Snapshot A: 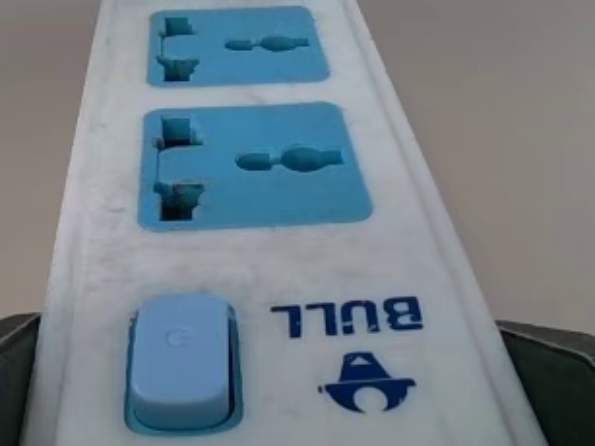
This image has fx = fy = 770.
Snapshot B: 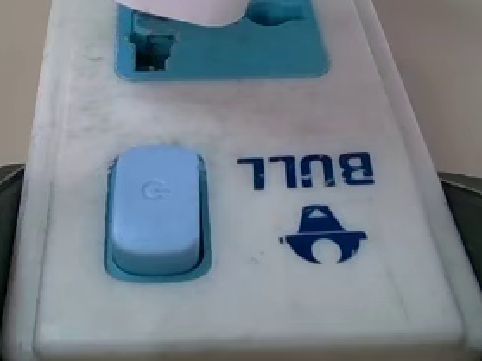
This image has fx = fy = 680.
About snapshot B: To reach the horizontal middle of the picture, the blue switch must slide right.
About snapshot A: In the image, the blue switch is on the left.
